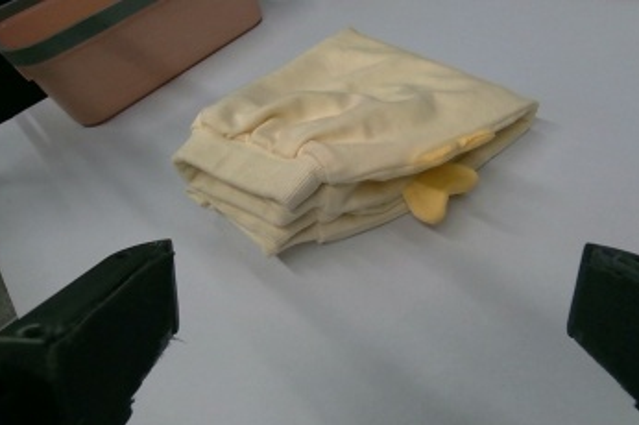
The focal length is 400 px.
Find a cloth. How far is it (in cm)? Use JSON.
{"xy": [314, 154], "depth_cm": 20.1}
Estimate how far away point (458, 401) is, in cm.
17.4
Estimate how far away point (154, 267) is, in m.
0.077
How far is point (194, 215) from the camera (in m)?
0.293
